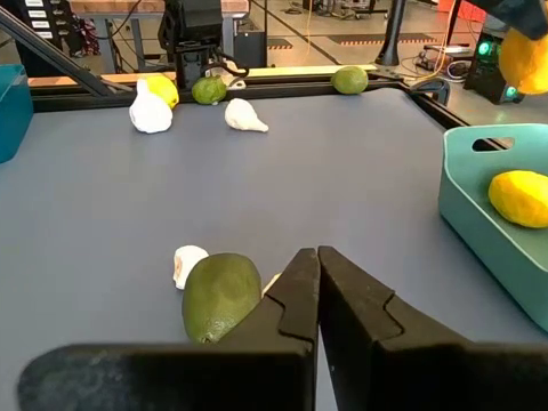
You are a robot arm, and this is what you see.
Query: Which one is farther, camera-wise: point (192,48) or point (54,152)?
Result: Point (192,48)
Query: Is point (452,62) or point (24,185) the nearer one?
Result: Point (24,185)
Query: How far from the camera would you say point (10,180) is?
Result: About 40.4 centimeters
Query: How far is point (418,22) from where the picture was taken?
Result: About 475.1 centimeters
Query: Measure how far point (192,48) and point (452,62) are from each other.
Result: About 387.5 centimeters
